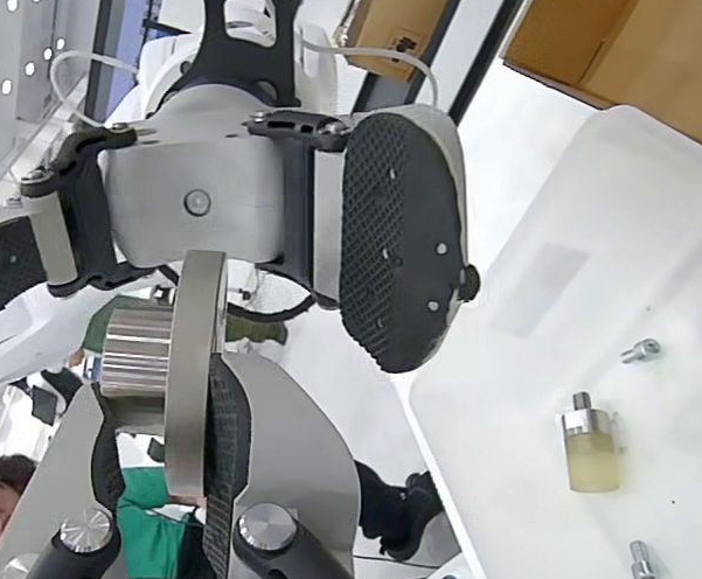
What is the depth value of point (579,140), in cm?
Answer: 30.8 centimetres
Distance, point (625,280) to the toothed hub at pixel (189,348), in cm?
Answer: 32.3 centimetres
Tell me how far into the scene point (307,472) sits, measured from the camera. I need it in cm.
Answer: 9.8 centimetres
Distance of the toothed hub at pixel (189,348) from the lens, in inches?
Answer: 4.7 inches
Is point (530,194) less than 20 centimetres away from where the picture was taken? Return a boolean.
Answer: False
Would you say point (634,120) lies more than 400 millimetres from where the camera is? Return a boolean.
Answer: False
